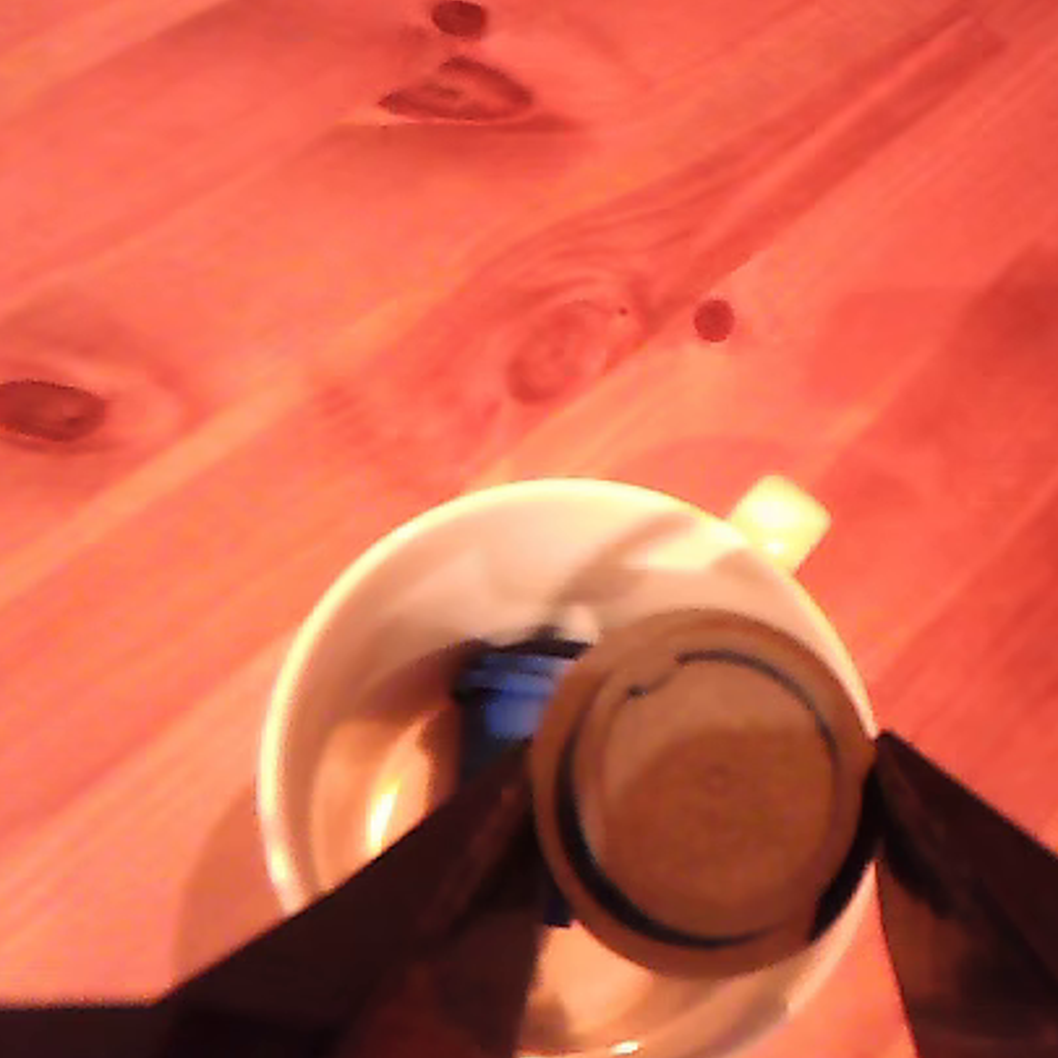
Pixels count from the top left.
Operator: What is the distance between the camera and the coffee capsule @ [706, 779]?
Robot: Estimated at 11.4 cm.
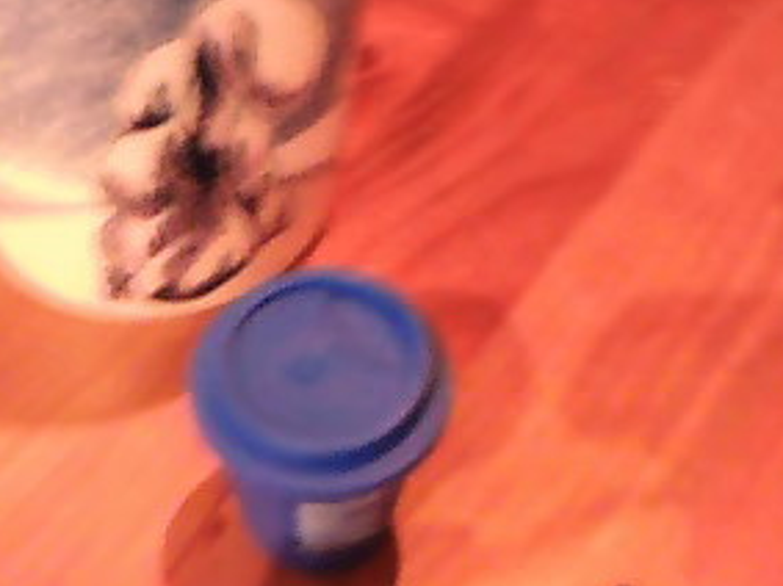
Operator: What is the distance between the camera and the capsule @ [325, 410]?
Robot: Estimated at 16.7 cm.
